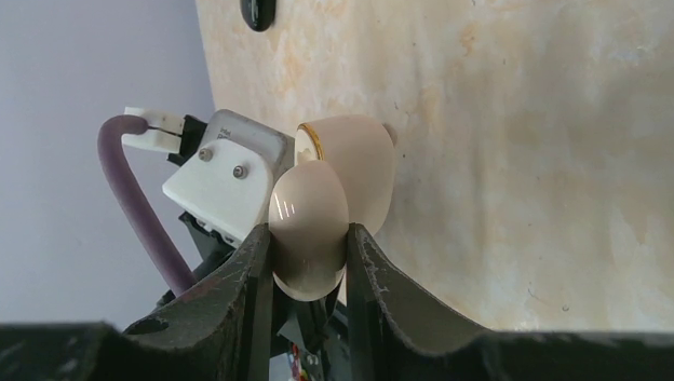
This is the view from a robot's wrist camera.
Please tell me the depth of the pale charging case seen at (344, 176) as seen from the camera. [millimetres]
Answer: 141mm from the camera.
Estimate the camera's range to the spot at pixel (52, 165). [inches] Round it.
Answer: Depth: 28in.
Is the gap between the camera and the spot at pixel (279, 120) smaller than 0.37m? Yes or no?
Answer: no
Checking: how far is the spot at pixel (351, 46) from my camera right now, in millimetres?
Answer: I'd estimate 306mm.
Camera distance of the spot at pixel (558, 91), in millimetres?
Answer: 175mm from the camera.
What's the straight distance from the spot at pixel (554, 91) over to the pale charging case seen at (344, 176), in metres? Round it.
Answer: approx 0.09m
